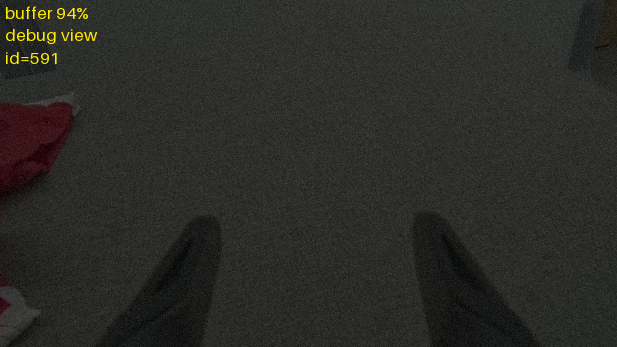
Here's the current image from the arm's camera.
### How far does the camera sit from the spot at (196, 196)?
10.5 inches

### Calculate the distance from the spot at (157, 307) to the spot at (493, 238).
7.8 inches

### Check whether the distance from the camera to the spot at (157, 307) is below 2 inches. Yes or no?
no

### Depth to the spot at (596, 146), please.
12.0 inches

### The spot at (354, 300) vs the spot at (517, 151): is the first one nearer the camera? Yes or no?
yes

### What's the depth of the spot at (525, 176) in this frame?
11.0 inches

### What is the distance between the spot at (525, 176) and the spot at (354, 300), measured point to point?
5.3 inches

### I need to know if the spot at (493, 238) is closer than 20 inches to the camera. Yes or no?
yes

